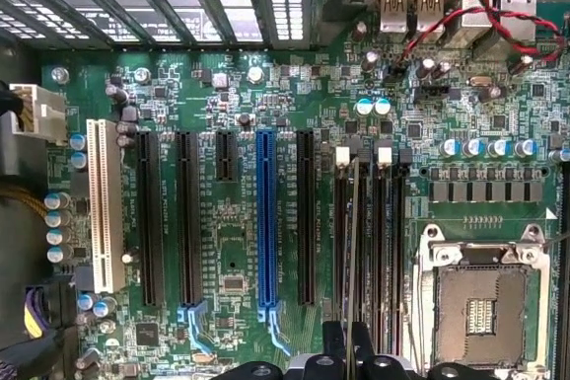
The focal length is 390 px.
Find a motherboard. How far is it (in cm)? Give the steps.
Position in the image: (249, 198)
Endpoints: (51, 231), (561, 199)
Size in the image = √((561 − 51)² + (231 − 199)²) = 511 px
True size ≈ 27.1 cm
Distance from the camera = focal length × true size ÷ size in the image = 390 × 27.1 ÷ 511 = 20.7 cm
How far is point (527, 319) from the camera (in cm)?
21.5
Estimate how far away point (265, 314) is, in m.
0.196
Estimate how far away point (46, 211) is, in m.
0.201
